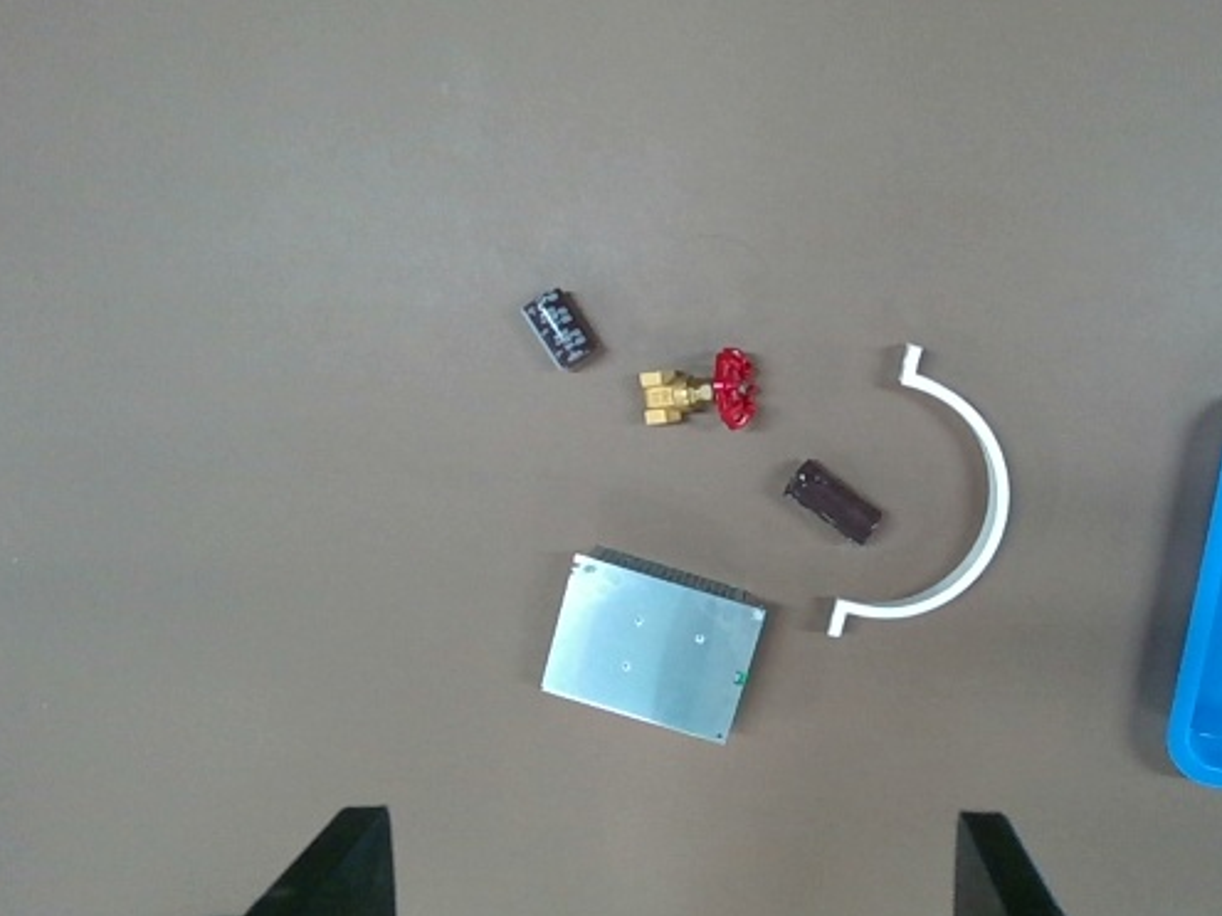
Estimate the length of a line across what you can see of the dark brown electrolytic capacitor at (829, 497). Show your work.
Physical size: about 6.4 cm
Opposite edges: (796, 474), (875, 529)
Size in pixels = sqrt((875 - 796)^2 + (529 - 474)^2) = 96 px
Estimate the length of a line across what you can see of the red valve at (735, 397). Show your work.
Physical size: about 4.9 cm
Opposite edges: (735, 349), (735, 428)
Size in pixels = 428 - 349 = 79 px
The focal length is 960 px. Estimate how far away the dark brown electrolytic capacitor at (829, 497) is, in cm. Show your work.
Depth = focal length * physical size / size in pixels = 960 * 6.4 / 96 = 64.0 cm
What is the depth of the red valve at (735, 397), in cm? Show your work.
Depth = focal length * physical size / size in pixels = 960 * 4.9 / 79 = 59.5 cm
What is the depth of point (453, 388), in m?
0.65
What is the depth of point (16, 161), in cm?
64.6
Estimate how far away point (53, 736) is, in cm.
71.4
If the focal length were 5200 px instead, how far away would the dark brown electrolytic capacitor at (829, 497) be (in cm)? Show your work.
Depth = focal length * physical size / size in pixels = 5200 * 6.4 / 96 = 346.7 cm
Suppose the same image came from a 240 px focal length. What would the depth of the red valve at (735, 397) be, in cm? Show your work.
Depth = focal length * physical size / size in pixels = 240 * 4.9 / 79 = 14.9 cm
